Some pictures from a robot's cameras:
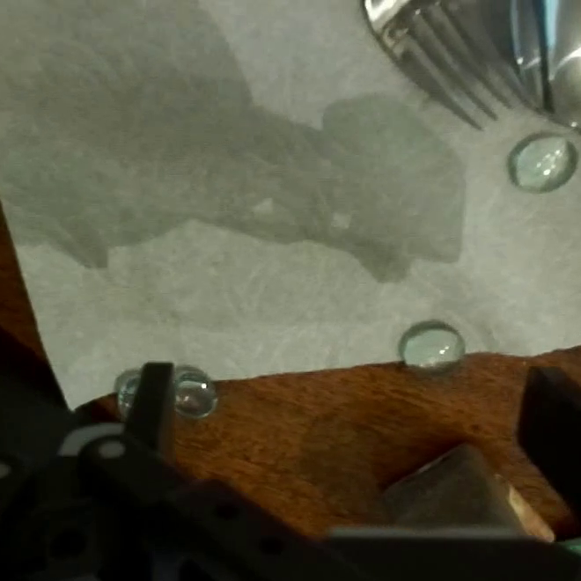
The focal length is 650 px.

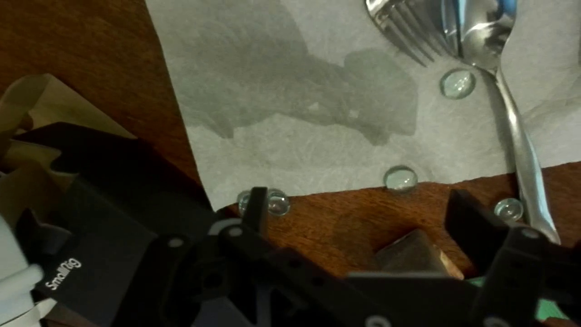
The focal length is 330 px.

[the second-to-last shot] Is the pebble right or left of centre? right
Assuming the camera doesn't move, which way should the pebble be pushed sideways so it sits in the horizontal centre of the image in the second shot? left
